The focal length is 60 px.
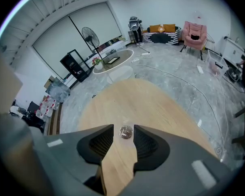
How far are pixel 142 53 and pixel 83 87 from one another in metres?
2.056

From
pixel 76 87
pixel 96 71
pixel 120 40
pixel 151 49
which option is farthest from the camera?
pixel 120 40

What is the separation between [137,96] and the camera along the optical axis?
292 millimetres

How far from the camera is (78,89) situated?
6.063ft

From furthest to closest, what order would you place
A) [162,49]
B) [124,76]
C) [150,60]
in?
[162,49]
[150,60]
[124,76]

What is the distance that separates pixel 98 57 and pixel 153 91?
2.970m

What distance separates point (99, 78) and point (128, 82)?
1.485 m

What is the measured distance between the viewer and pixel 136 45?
7.179 feet

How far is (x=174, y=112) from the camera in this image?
0.194 meters

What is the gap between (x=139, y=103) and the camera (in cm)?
26.9

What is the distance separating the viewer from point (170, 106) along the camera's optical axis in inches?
8.29

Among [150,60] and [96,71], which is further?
[150,60]

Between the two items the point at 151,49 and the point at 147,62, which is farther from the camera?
the point at 151,49

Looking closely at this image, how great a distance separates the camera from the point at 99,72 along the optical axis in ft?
2.210

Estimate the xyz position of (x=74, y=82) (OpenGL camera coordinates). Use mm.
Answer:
(-2138, 703, -2309)

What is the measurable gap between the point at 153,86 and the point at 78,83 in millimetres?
2838

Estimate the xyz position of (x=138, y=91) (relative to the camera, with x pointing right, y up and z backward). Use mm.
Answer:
(81, 35, -305)

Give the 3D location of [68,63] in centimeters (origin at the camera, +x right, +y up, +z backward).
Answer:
(-185.4, 118.1, -154.0)

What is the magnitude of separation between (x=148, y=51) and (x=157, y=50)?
28.1 centimetres

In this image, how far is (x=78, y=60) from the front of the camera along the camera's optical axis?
174.9cm

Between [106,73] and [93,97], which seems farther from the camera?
[93,97]

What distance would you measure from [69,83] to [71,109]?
5.192 ft

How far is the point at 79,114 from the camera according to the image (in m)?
1.115
